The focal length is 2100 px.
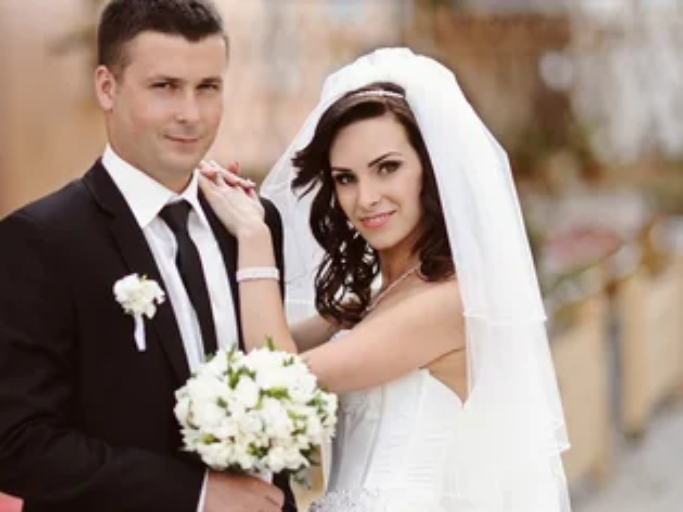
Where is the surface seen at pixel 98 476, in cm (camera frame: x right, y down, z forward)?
(-39, 35, 336)

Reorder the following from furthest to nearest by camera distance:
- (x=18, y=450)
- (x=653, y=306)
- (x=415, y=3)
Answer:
(x=415, y=3) > (x=653, y=306) > (x=18, y=450)

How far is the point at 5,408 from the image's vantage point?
337 cm

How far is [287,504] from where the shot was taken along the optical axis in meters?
3.90

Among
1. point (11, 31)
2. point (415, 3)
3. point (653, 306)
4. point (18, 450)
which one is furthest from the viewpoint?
point (415, 3)

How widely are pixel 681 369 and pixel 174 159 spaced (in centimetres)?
1117

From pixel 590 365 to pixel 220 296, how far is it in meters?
7.24

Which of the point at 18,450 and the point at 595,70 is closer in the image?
the point at 18,450

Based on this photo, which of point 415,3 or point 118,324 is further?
point 415,3

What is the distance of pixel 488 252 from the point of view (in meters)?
3.98

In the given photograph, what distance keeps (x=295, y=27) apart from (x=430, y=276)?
17545 mm

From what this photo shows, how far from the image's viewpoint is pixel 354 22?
79.0 ft

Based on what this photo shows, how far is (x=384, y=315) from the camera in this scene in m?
3.90

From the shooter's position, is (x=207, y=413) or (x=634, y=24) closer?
(x=207, y=413)

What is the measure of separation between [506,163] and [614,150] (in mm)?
17039

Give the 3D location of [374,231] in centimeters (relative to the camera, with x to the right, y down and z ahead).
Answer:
(6, -5, 394)

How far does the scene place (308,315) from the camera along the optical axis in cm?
432

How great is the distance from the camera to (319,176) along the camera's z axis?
4.08m

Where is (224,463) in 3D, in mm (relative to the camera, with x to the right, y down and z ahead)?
(-189, 335, 3389)

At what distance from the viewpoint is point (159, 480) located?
134 inches

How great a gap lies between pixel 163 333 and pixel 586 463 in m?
7.48

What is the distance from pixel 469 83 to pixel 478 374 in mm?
15261

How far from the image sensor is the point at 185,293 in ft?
11.8
